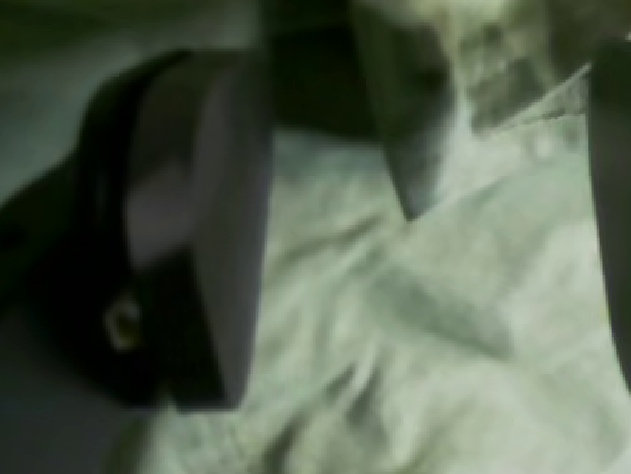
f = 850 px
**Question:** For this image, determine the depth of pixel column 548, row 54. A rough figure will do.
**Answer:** About 5 in

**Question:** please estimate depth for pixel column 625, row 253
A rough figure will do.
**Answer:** About 4 in

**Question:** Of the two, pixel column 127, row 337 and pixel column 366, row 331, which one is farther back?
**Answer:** Pixel column 366, row 331

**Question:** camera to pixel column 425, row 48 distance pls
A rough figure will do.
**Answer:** About 5 in

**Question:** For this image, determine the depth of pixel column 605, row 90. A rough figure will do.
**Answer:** About 4 in

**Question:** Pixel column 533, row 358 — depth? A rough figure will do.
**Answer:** About 8 in

